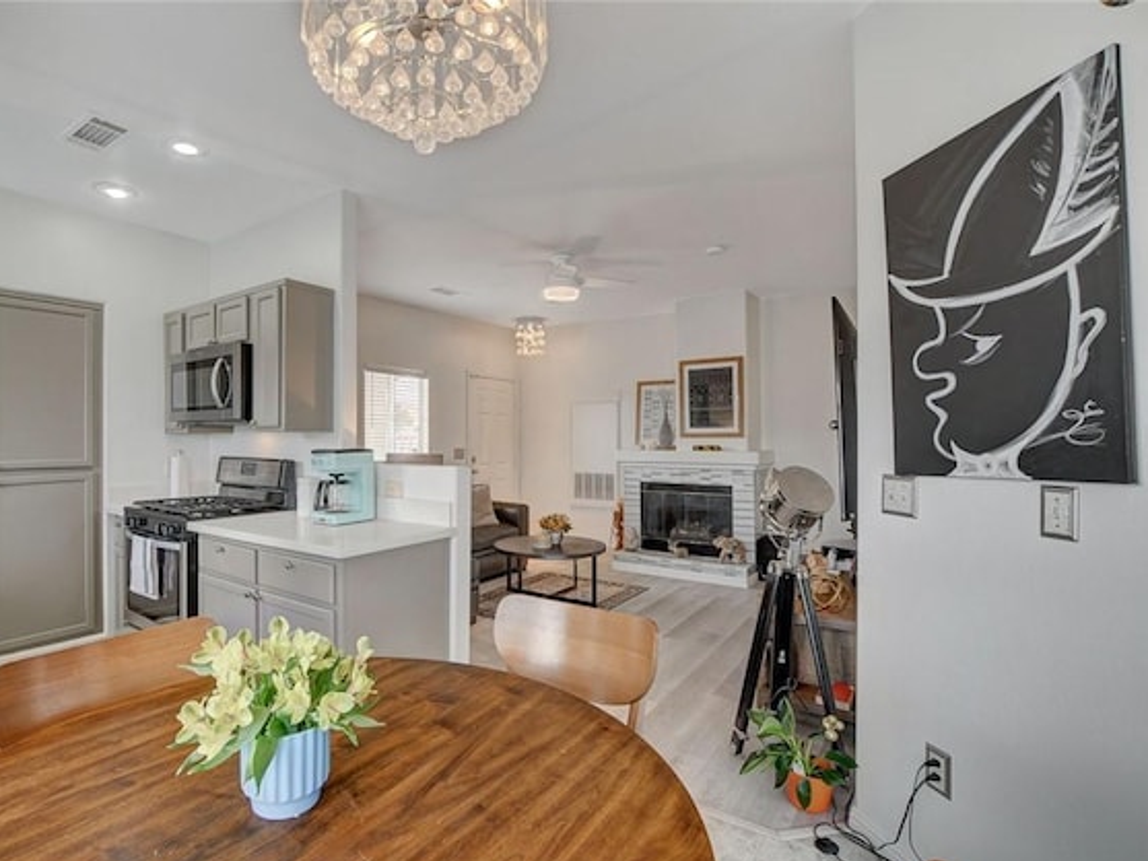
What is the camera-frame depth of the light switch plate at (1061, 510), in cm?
134.2
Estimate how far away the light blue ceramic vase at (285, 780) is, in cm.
84.0
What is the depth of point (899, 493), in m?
1.771
